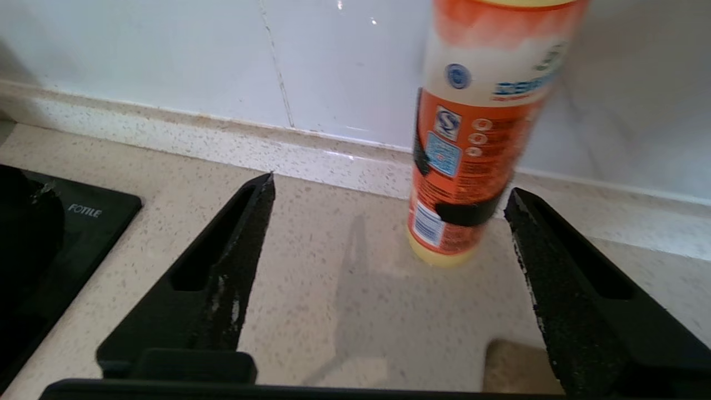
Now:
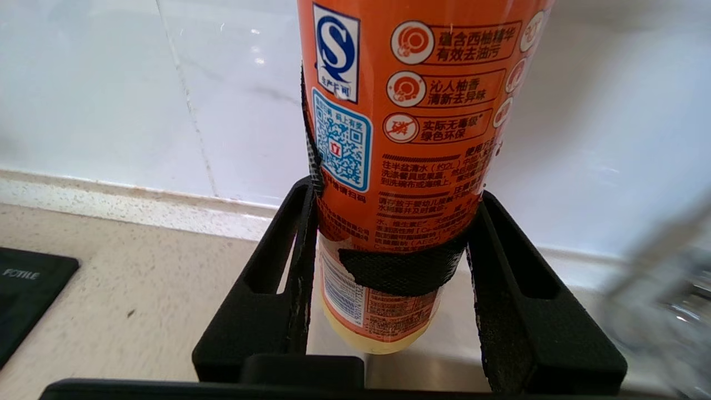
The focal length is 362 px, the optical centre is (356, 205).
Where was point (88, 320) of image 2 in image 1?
[148, 268]
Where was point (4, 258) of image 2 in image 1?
[70, 191]
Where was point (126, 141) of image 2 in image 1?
[183, 52]
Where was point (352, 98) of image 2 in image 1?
moved
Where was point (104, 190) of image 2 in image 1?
[165, 118]
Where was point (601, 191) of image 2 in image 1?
out of view
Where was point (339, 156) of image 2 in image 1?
moved
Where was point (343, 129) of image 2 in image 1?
moved
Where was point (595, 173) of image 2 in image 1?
out of view
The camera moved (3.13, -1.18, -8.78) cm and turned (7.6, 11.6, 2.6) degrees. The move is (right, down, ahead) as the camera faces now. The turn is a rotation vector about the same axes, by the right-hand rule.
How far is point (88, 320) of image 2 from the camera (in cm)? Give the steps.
Same point in image 1: (148, 268)
Lens distortion: small
With the camera's turn undone = (148, 268) rotated by (-7.6, -11.6, -2.6) degrees = (30, 347)
Disparity in x = 30 − 88 = -58 px
Pixels from centre = 30 − 356 = -326 px
Depth = (focal length × move right − pixels from centre × move ahead) / disparity = (362 × 3.13 − (-326) × (-8.78)) / (-58) = (1133.06 − 2862.28) / (-58) = -1729.22 / (-58) = 29.8 cm
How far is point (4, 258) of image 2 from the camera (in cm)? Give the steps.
Same point in image 1: (70, 191)
Lens distortion: small
With the camera's turn undone = (70, 191) rotated by (-7.6, -11.6, -2.6) degrees = (-76, 259)
Disparity in x = -76 − 4 = -80 px
Pixels from centre = -76 − 356 = -432 px
Depth = (focal length × move right − pixels from centre × move ahead) / disparity = (362 × 3.13 − (-432) × (-8.78)) / (-80) = (1133.06 − 3792.96) / (-80) = -2659.9 / (-80) = 33.2 cm
